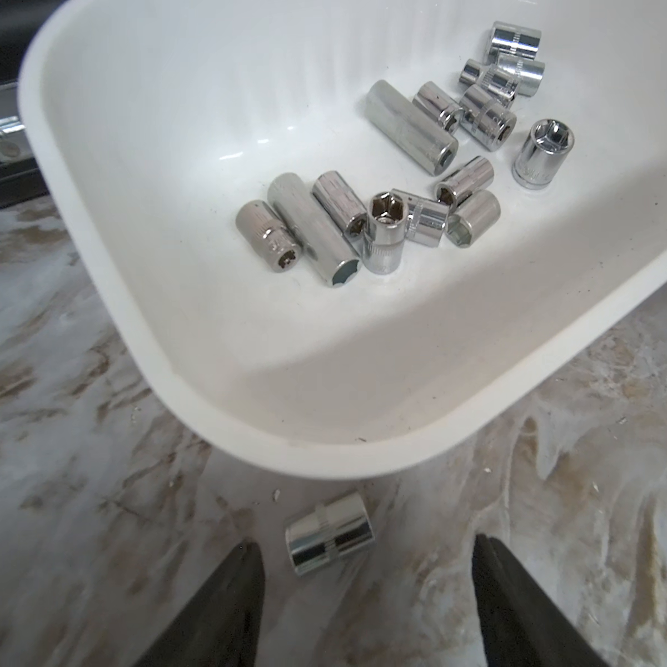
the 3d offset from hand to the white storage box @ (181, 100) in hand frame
Left by 73 millimetres, up by 102 millimetres and forward by 107 millimetres.
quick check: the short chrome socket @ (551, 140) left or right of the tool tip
Right.
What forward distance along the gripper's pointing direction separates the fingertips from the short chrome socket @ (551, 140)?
130 millimetres.
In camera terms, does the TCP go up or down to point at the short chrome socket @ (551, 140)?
Up.
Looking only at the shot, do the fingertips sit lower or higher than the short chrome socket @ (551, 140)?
Lower.
